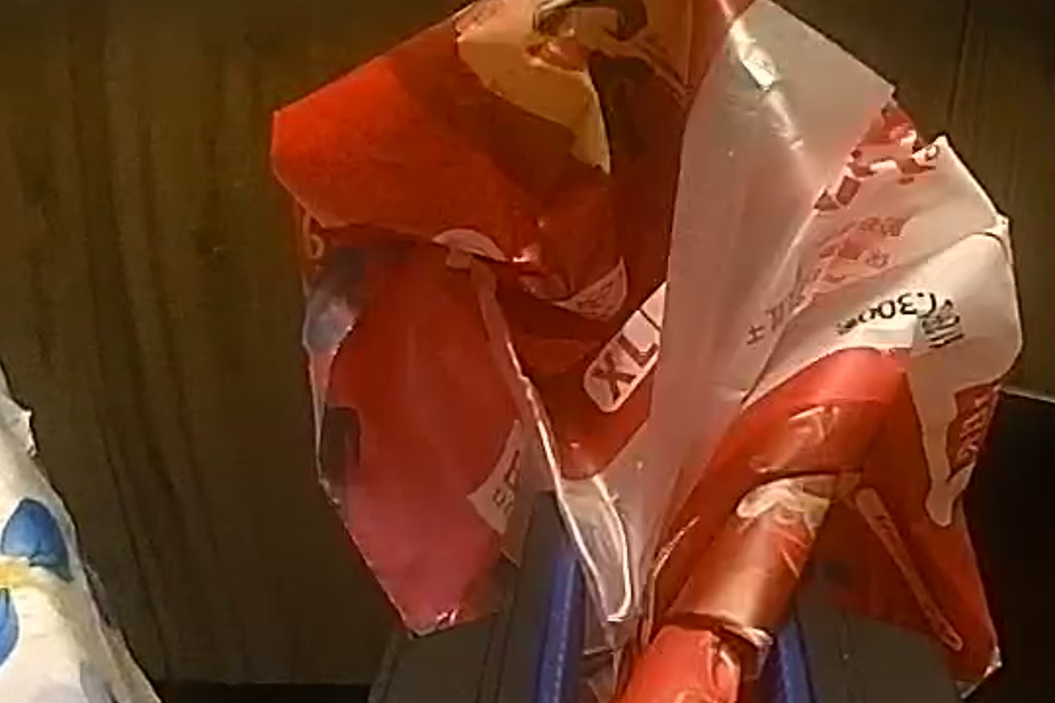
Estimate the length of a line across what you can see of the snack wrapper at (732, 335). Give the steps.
Physical span ≈ 7.8 cm
Edge pixels: (343, 513), (999, 215)
Span in pixels = sqrt((999 - 343)^2 + (513 - 215)^2) = 721 px
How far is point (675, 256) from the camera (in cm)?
11.5
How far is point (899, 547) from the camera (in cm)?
11.6
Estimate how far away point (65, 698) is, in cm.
28.7
